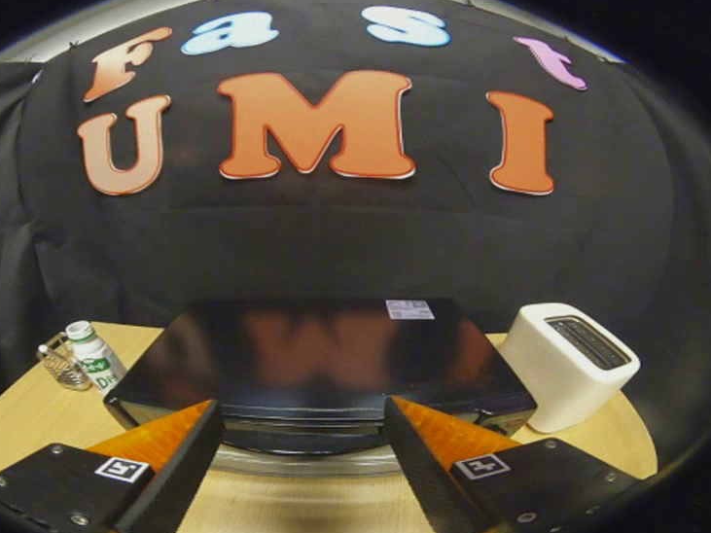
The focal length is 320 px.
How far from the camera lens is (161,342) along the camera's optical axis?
269 mm

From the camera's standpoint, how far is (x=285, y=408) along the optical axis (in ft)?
0.666

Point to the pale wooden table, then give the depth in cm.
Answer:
(277, 526), 21.1 cm

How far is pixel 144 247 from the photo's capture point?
22.98 inches

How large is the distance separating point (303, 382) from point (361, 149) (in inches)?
16.99

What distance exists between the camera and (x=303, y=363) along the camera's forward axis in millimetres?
259

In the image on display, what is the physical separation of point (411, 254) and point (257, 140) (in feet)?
1.191

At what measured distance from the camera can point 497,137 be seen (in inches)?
19.21

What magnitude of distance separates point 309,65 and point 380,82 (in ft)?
0.398

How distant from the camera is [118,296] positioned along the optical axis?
64.3 centimetres

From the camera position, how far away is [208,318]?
0.328m

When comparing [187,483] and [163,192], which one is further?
[163,192]

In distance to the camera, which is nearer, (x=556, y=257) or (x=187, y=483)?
(x=187, y=483)

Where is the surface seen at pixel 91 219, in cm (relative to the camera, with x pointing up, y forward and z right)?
(14.8, 54.8, -60.1)

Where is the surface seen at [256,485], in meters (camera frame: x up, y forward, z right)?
(-0.279, 0.260, -0.100)

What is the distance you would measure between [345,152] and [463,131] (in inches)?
8.33

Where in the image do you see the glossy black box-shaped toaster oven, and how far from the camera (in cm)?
(317, 361), 26.3 cm

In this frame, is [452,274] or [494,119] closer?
[494,119]

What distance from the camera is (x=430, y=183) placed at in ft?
1.742
